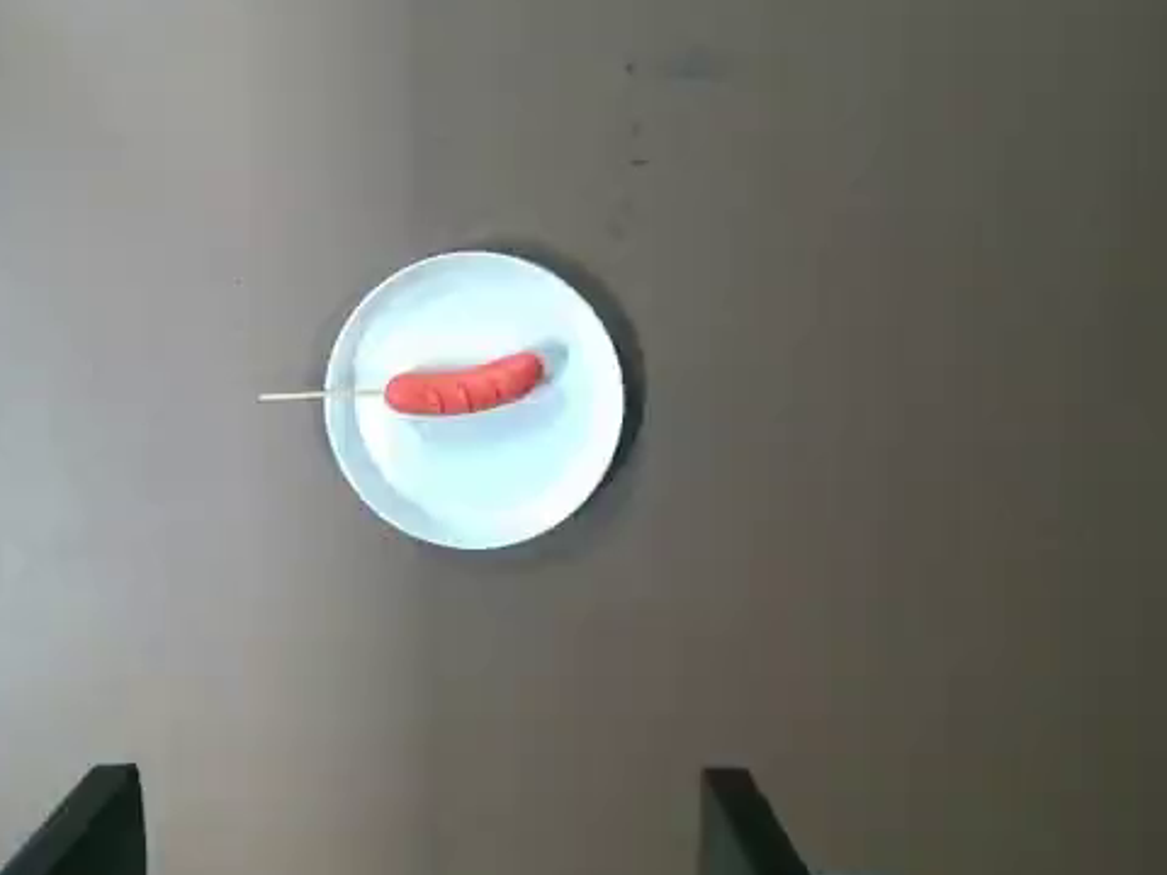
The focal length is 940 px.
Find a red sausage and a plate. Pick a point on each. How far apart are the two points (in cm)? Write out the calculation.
Red sausage: at (436, 392), depth: about 56.9 cm
Plate: at (494, 477), depth: about 60.3 cm
Difference in the image plane: about 6.3 cm
Depth difference = 60.3 - 56.9 = 3.4 cm
Straight-line distance = sqrt(difference in the image plane^2 + depth difference^2) = sqrt(6.3^2 + 3.4^2) = 7.2 cm
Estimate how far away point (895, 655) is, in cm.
61.2
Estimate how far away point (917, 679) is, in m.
0.613
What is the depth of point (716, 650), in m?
0.616
